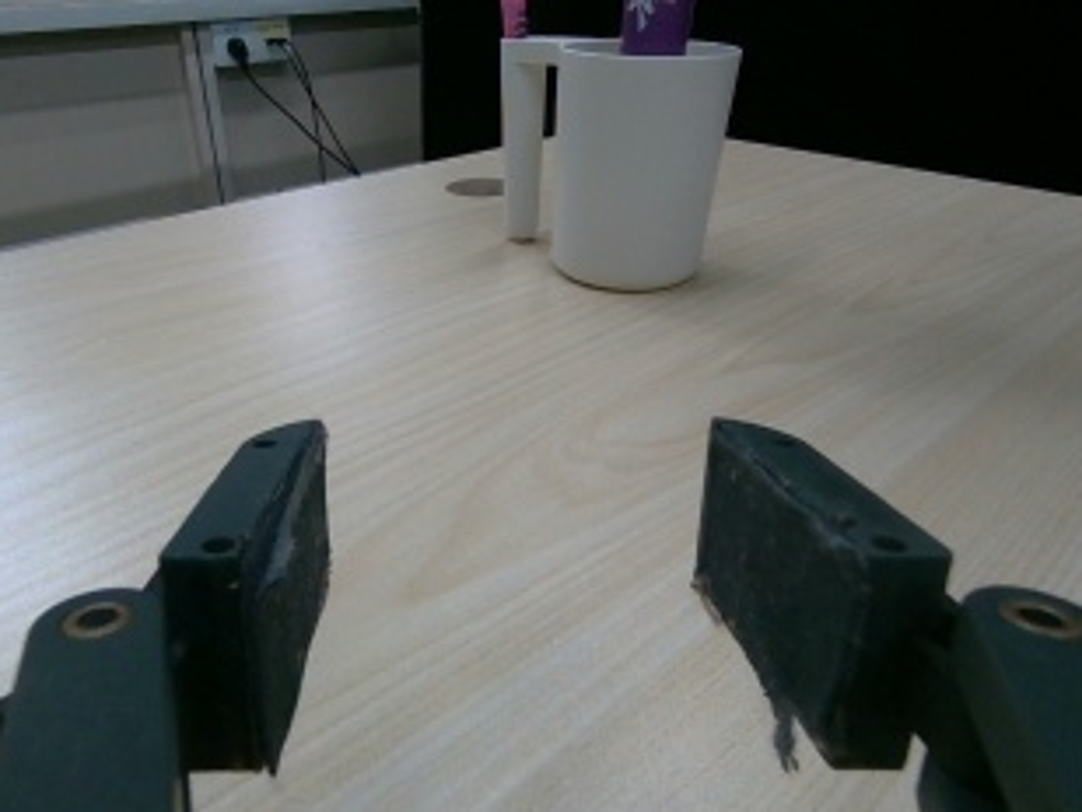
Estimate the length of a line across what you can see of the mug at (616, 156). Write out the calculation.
Actual size ≈ 9.5 cm
Opposite edges: (610, 289), (621, 54)
Apparent size = √((621 − 610)² + (289 − 54)²) = 235 px
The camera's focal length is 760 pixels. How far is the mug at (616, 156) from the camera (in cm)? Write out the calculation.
Depth = focal length × actual size ÷ apparent size = 760 × 9.5 ÷ 235 = 30.7 cm
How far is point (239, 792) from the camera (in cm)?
13.9
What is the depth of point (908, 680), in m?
0.07
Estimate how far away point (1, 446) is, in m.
0.24
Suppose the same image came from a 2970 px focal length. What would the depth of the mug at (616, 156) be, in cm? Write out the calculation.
Depth = focal length × actual size ÷ apparent size = 2970 × 9.5 ÷ 235 = 120.1 cm
